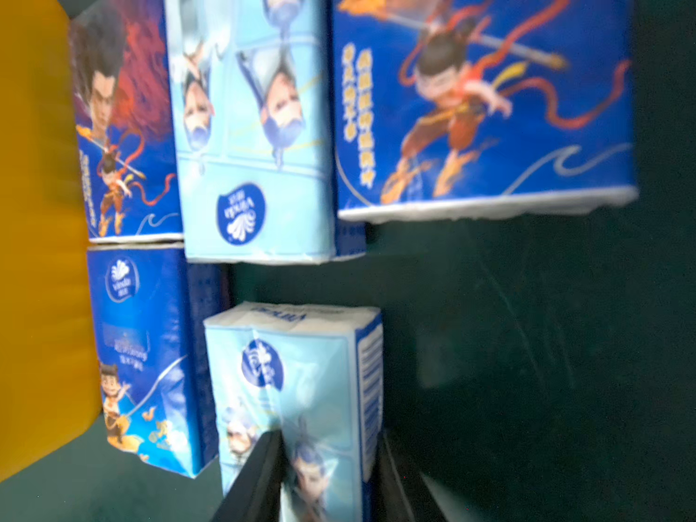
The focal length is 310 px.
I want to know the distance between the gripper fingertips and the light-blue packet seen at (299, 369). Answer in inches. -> 1.2 inches
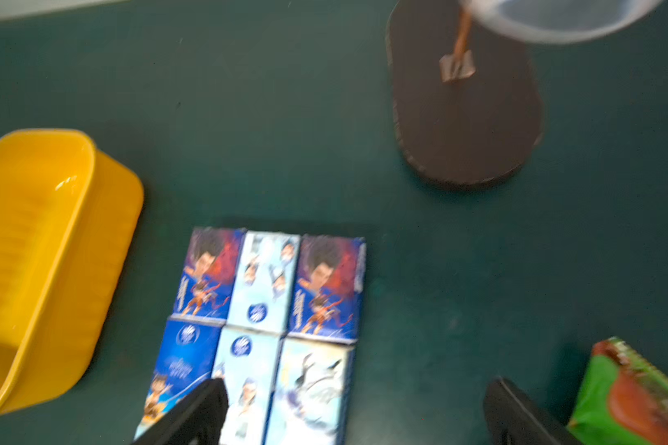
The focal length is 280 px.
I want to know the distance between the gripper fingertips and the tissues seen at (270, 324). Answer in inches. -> 5.7 inches
